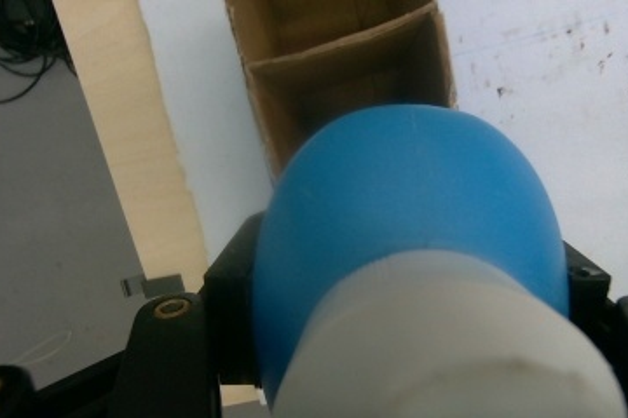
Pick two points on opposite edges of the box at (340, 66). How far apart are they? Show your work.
Actual size ~ 9.8 cm
Edges: (249, 88), (446, 41)
Size in the image = sqrt((446 - 249)**2 + (88 - 41)**2) = 203 px
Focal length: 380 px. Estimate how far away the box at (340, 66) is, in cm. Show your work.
Distance from the camera = focal length * actual size / size in the image = 380 * 9.8 / 203 = 18.3 cm
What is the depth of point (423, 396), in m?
0.050
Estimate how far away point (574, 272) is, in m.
0.093
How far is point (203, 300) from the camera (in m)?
0.087
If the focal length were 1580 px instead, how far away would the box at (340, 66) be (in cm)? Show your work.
Distance from the camera = focal length * actual size / size in the image = 1580 * 9.8 / 203 = 76.3 cm
